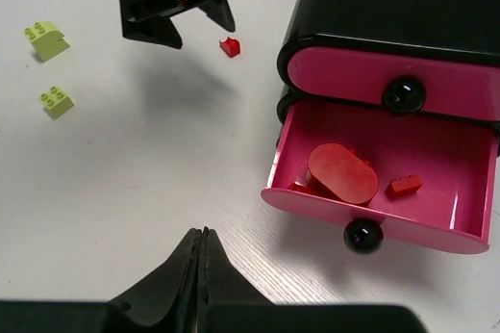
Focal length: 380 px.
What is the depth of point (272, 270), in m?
0.38
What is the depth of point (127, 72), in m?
0.54
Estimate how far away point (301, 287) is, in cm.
37.2
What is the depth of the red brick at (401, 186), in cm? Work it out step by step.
Actual size ≈ 2.8 cm
Edges: (387, 191), (421, 181)
Size in pixels = √((421 - 387)² + (191 - 181)²) = 35 px
Depth = focal length · actual size / size in pixels = 380 · 2.8 / 35 = 30.4 cm
